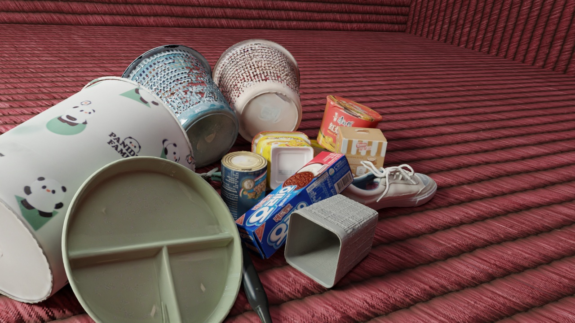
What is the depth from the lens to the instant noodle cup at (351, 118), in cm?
96.4
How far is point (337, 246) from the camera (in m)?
0.562
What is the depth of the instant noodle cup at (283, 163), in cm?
75.1
